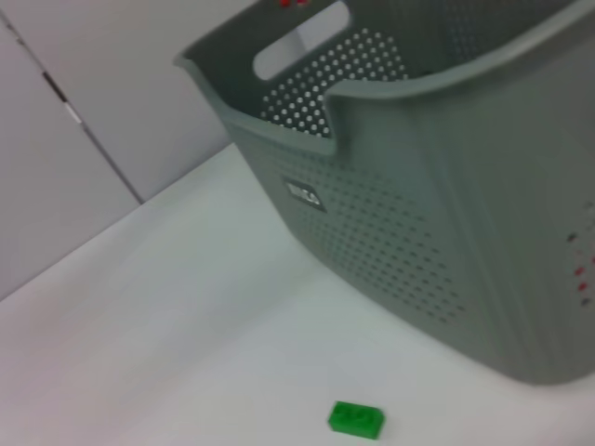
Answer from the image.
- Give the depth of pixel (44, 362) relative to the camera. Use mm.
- ~573 millimetres.
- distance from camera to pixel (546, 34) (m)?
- ~0.189 metres.
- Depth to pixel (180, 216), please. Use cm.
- ~70.5 centimetres.
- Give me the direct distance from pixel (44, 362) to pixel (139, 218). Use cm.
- ~24.0 centimetres.
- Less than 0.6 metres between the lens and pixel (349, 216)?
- Yes.
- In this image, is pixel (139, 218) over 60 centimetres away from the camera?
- Yes.
